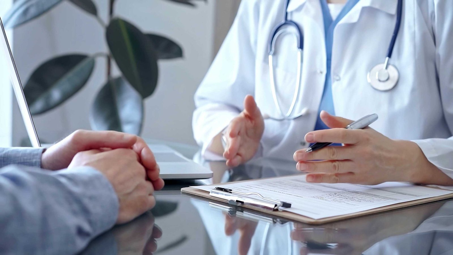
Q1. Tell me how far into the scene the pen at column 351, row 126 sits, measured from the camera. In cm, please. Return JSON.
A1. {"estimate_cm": 88.8}

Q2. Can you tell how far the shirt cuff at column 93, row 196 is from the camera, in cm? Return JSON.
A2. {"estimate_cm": 65.4}

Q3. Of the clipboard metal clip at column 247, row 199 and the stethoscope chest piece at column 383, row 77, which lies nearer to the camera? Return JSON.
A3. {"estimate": "clipboard metal clip"}

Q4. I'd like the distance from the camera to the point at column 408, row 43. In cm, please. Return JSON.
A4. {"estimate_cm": 113.9}

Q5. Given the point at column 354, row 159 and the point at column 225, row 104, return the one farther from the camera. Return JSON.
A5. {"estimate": "point at column 225, row 104"}

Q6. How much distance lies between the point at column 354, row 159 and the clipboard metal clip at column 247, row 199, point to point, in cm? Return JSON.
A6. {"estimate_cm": 17.8}

